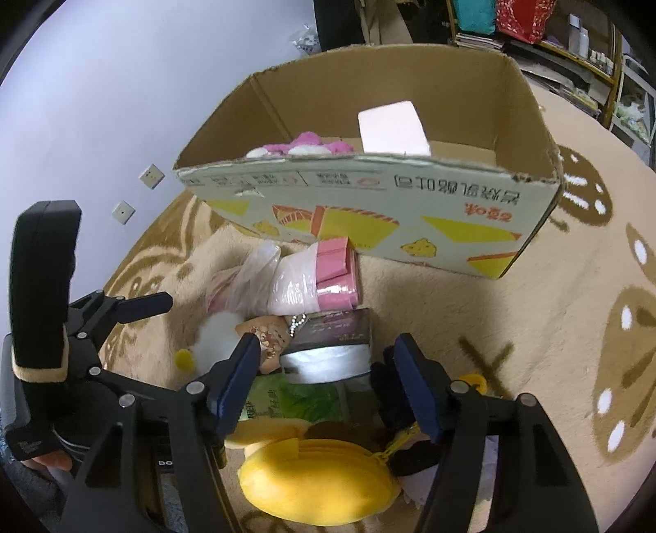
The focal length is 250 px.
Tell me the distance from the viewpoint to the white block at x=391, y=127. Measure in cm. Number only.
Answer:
17.1
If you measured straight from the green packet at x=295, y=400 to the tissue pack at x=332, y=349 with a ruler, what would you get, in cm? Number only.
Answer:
5.4
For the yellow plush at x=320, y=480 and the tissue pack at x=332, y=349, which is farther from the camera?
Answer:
tissue pack
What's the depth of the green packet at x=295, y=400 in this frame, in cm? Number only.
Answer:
14.2
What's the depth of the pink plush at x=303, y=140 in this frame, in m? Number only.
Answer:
0.216
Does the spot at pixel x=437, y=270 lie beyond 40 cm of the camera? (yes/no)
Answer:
no
